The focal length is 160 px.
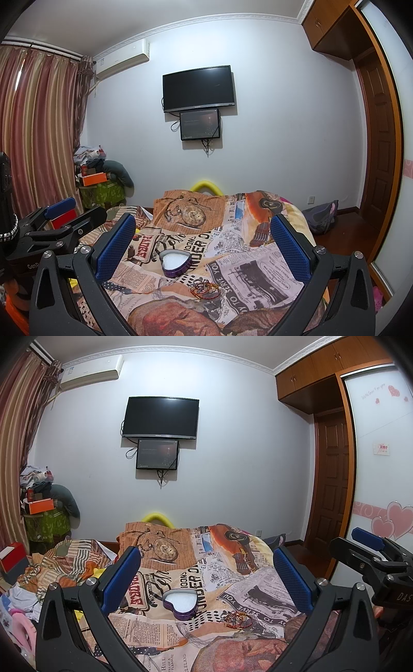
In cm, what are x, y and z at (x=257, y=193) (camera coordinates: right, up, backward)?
(34.9, -13.8, -95.2)

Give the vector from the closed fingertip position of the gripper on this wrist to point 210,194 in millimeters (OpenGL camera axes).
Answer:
(99, -202, -1547)

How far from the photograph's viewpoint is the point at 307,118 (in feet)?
4.42

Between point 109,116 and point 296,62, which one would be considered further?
point 109,116

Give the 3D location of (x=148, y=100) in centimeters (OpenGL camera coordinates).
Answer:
(-61.9, 81.9, -166.5)

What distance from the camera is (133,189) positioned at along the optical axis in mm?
1908

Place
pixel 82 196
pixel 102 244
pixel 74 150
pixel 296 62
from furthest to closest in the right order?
pixel 74 150, pixel 82 196, pixel 296 62, pixel 102 244

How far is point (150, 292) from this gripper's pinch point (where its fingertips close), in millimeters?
330

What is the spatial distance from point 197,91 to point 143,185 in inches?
49.43

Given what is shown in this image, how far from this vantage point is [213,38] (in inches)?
54.00

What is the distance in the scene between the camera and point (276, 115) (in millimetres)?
1422

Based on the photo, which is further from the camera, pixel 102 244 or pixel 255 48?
pixel 255 48

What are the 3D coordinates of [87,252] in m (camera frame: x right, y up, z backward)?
(-0.062, -0.044, -0.062)

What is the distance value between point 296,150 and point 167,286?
163.6 cm

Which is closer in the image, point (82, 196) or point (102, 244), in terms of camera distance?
point (102, 244)

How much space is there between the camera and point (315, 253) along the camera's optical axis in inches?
2.45

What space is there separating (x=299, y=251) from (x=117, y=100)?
226.0 cm

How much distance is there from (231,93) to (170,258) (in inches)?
57.89

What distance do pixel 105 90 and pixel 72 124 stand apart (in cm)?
66.8

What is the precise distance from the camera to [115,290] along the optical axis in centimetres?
28.8

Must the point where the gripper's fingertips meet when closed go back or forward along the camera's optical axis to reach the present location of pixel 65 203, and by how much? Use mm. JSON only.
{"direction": "forward", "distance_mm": 41}

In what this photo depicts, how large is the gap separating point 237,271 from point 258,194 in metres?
0.64

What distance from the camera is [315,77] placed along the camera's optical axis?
4.021ft

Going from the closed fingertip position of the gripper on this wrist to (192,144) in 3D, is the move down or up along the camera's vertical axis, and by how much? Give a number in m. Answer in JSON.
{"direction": "up", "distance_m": 0.319}

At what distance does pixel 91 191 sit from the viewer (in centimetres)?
148.2

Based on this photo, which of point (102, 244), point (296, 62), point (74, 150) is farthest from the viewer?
point (74, 150)

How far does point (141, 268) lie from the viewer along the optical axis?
40.0cm
